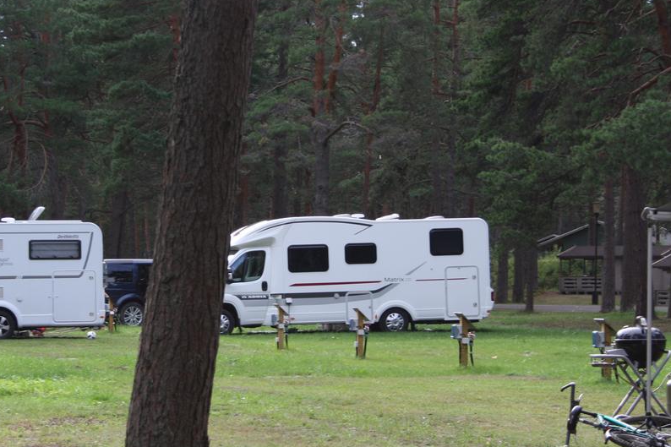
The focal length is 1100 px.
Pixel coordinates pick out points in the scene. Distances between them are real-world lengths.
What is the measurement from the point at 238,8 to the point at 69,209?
56.6 meters

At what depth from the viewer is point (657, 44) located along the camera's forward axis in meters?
29.2

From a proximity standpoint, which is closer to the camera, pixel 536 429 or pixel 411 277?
pixel 536 429

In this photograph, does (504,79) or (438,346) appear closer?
(438,346)

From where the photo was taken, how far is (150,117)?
36.3 m

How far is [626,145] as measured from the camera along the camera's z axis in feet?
75.4

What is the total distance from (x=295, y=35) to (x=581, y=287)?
34211 mm

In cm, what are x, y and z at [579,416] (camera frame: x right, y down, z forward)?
(193, 153, 887)

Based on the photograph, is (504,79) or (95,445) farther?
(504,79)

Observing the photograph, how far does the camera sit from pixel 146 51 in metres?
35.5

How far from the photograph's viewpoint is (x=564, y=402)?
40.7 feet

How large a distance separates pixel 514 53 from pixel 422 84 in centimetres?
1015

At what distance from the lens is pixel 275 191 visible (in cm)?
4320

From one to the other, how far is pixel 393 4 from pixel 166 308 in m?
31.3

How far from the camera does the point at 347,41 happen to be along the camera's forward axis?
3820 cm

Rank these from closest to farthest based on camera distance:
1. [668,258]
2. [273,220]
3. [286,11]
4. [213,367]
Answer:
1. [213,367]
2. [273,220]
3. [286,11]
4. [668,258]

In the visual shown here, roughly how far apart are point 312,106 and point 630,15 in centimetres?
1160

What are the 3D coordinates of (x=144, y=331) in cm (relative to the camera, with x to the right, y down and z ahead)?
(-89, 50, 510)

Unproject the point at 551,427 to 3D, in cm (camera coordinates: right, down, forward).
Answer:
(201, 190, 1039)

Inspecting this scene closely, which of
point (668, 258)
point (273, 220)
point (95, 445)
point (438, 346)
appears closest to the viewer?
point (95, 445)

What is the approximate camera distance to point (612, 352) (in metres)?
9.66

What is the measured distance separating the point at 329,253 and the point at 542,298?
39.2 metres

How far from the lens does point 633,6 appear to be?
1062 inches
